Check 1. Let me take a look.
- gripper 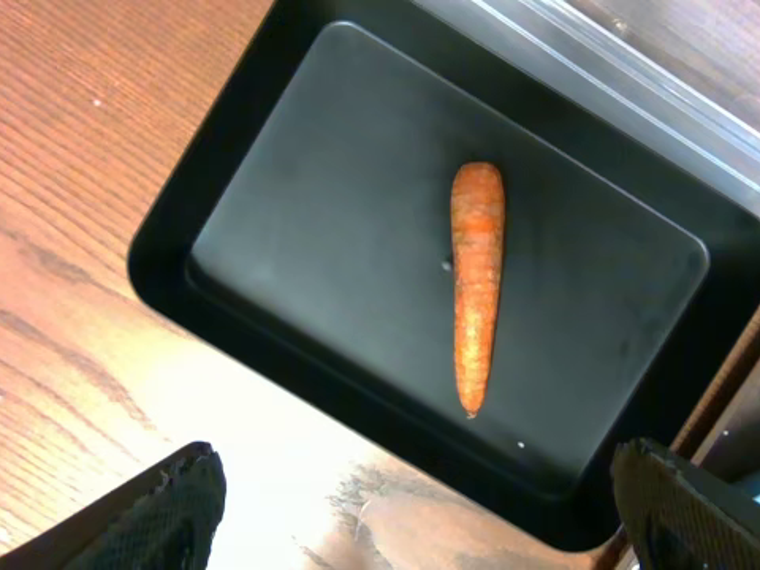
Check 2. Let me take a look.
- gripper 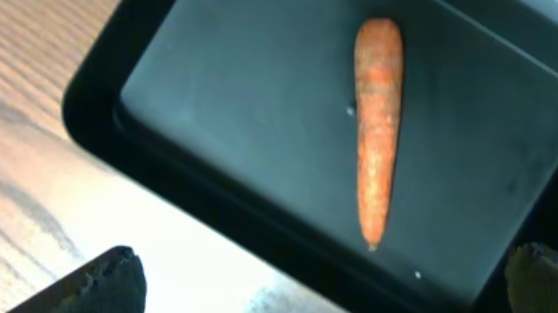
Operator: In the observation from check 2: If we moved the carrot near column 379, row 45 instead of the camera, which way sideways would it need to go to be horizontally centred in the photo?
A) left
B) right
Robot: A
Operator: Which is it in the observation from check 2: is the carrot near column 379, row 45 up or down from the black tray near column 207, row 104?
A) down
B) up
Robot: B
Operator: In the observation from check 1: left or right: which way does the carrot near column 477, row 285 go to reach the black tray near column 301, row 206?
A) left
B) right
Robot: A
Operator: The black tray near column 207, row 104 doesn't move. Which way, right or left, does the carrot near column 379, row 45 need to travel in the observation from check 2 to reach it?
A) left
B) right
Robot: A
